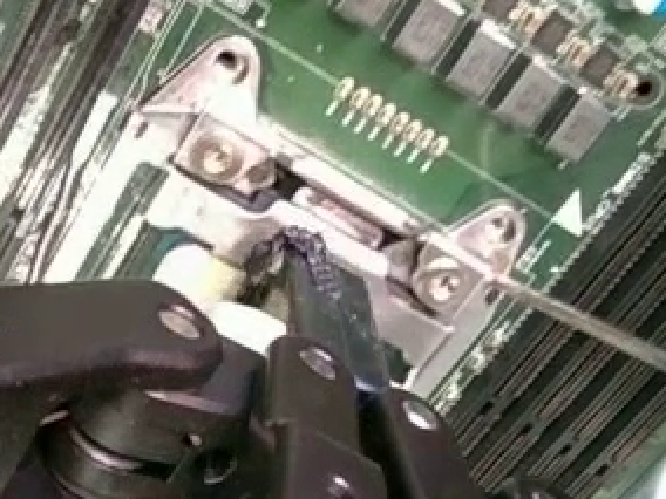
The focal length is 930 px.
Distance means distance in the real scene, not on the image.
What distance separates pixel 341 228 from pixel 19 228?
56 millimetres

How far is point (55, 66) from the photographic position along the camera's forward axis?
15.1 cm

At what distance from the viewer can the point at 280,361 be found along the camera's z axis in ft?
0.394

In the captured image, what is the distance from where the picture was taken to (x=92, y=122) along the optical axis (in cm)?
15.5

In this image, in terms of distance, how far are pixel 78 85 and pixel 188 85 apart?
0.018 metres

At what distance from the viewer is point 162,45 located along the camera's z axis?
0.153 meters

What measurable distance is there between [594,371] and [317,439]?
10.1cm

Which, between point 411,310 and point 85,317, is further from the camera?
point 411,310

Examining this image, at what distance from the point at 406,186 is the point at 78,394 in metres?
0.085

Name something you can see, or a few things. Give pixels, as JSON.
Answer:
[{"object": "thin retaining lever", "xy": [662, 361]}]

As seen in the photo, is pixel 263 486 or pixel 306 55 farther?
pixel 306 55

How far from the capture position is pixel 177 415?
0.109 metres

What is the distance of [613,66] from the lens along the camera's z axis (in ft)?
0.537

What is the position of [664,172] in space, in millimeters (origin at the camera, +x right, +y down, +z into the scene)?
(58, -13, 173)

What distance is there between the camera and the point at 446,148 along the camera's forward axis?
167 mm

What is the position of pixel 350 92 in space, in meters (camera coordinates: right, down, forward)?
(0.003, -0.026, 0.160)

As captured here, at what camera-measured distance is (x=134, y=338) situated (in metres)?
0.106

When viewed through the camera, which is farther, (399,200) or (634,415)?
(634,415)
